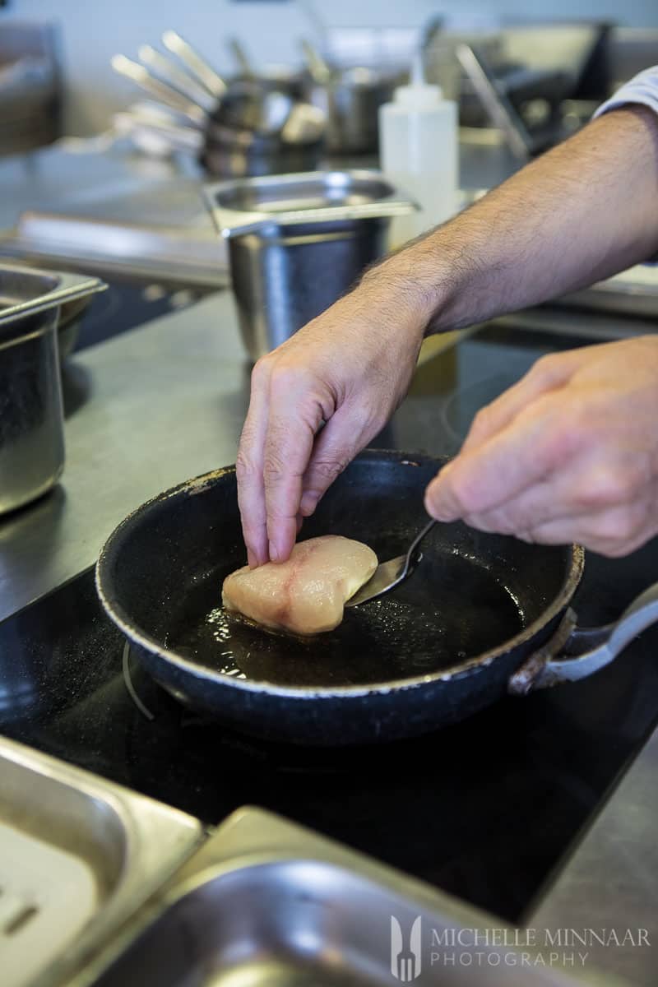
The spoon at [391, 572] appears at a camera distance of 948 mm.
The black frying pan at [373, 641] appears at a camera distance of 901 mm.
Pixel [648, 315] appears at a camera distance of 1355 mm.
The stainless steel container at [300, 243] appears at a camera distance of 1212 mm.
Pixel [305, 564] appears at a camera distance of 934 mm.
